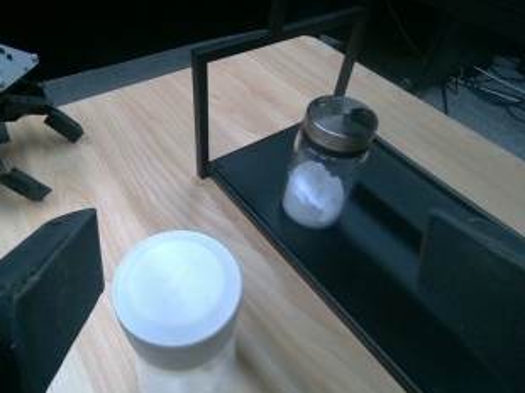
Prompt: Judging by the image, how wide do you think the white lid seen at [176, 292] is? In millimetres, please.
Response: 50 mm

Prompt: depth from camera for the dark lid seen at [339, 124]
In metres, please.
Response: 0.254 m

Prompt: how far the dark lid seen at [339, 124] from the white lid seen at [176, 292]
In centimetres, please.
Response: 17.1 cm

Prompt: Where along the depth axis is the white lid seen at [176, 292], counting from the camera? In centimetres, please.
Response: 14.6 cm

